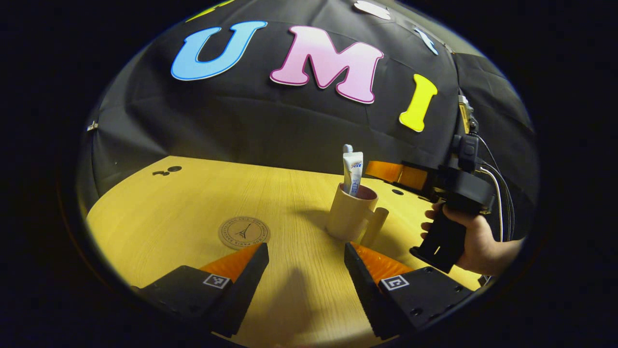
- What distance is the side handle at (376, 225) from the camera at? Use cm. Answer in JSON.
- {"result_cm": 20.4}
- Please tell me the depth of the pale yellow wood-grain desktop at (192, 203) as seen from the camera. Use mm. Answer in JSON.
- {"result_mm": 248}
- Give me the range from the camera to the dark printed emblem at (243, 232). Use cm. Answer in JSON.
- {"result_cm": 22.3}
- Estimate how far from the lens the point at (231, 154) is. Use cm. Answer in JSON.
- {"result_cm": 48.5}
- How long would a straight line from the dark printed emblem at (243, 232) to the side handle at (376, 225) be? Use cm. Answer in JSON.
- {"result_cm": 20.9}
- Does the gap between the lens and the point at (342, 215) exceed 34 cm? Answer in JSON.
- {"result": false}
